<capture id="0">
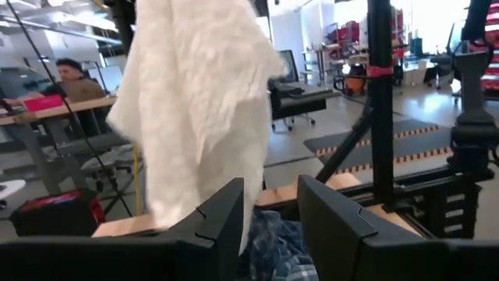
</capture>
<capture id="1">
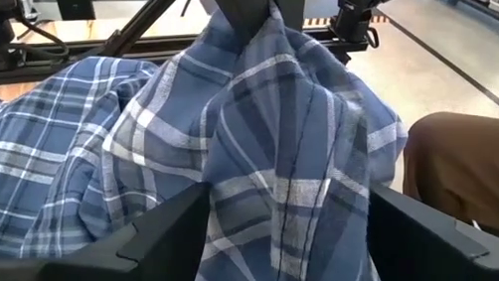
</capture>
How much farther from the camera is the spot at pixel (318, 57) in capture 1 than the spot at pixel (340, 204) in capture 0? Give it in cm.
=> 2.3 centimetres.
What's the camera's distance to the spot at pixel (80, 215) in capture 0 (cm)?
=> ~174.7 centimetres.
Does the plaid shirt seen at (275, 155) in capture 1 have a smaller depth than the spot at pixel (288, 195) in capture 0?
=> Yep.
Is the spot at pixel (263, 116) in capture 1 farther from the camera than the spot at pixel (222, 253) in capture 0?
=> Yep.
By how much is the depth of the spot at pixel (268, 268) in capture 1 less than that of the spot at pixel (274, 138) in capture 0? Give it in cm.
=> 343.6 centimetres.
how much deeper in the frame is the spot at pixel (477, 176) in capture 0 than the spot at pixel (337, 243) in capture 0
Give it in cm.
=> ~53.3 centimetres.
